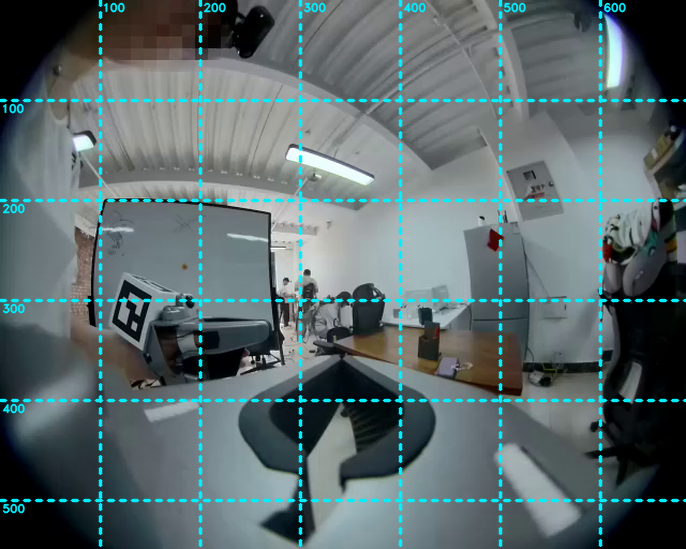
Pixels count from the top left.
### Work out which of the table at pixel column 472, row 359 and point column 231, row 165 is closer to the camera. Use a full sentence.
In the depth comparison of the table at pixel column 472, row 359 and point column 231, row 165, the closer one is the table at pixel column 472, row 359.

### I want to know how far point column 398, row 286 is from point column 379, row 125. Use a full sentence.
In the real scene, point column 398, row 286 and point column 379, row 125 are separated by 7.2ft, point to point.

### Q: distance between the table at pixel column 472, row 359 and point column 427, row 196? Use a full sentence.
Measured point to point, the table at pixel column 472, row 359 and point column 427, row 196 are 7.6ft apart.

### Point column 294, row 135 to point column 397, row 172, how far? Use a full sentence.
A straight line from point column 294, row 135 to point column 397, row 172 would be 5.4ft long.

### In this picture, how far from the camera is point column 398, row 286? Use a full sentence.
Relative to the camera, point column 398, row 286 sits at a depth of 8.4ft.

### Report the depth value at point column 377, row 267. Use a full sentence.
Relative to the camera, point column 377, row 267 sits at a depth of 9.5ft.

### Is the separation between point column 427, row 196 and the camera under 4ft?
no

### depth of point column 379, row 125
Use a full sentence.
From the viewpoint of this photo, point column 379, row 125 is 4.4ft away.

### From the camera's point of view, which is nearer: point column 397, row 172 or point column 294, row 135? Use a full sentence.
Comparing point column 397, row 172 and point column 294, row 135, the smaller distance from the camera belongs to point column 294, row 135.

